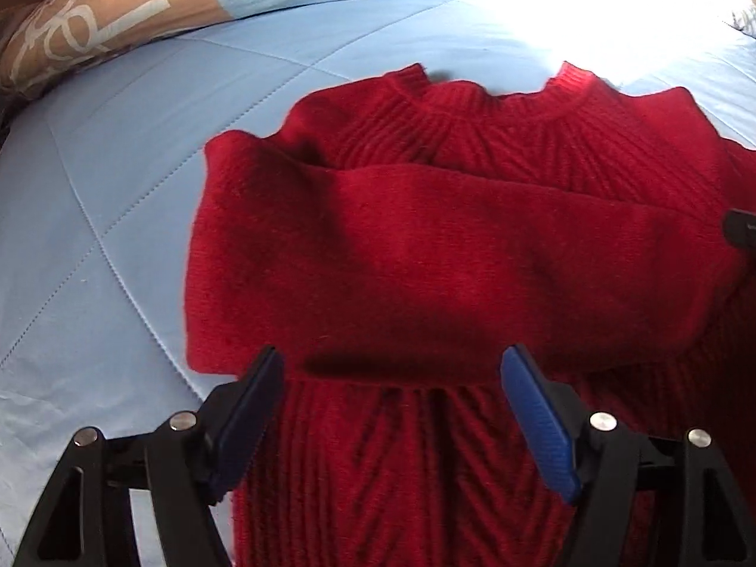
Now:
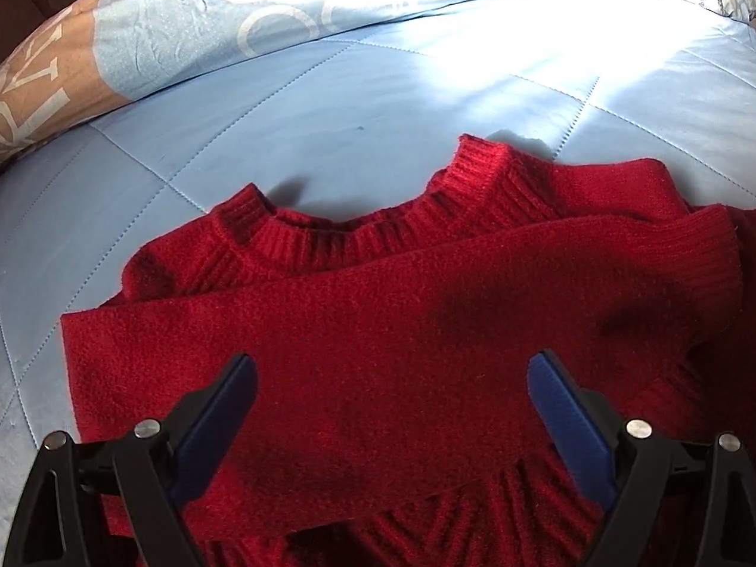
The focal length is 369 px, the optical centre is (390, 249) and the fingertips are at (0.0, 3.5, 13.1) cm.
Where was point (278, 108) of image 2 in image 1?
[407, 29]
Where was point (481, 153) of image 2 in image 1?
[578, 72]
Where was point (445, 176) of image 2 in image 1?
[557, 79]
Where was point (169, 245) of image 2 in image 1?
[341, 93]
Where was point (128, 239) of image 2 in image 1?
[272, 100]
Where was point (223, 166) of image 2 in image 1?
[369, 57]
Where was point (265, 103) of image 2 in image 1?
[394, 25]
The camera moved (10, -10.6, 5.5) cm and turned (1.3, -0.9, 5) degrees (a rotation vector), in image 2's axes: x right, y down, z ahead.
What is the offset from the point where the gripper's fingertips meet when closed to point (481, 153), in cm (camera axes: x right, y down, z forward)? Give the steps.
Match in image 1: (578, 72)
Lens distortion: too large to triangulate
Estimated depth ~ 20.9 cm
Right of the camera ~ 5.4 cm
Down from the camera ~ -5.7 cm
Offset = (right, down, depth) - fingertips = (5.4, -5.7, 20.9) - (0.0, 3.5, 13.1) = (5.4, -9.2, 7.8) cm
Would the fingertips close on that exact spot? no
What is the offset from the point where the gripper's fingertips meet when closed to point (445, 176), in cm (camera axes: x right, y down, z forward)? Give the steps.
Match in image 1: (557, 79)
Lens distortion: too large to triangulate
Estimated depth ~ 20.9 cm
Right of the camera = (x - centre x) * depth / focal length = (445 - 390) * 20.9 / 369 = 3.1 cm
Down from the camera = (y - centre y) * depth / focal length = (176 - 249) * 20.9 / 369 = -4.1 cm
Offset = (right, down, depth) - fingertips = (3.1, -4.1, 20.9) - (0.0, 3.5, 13.1) = (3.1, -7.6, 7.8) cm
Would the fingertips close on that exact spot? no
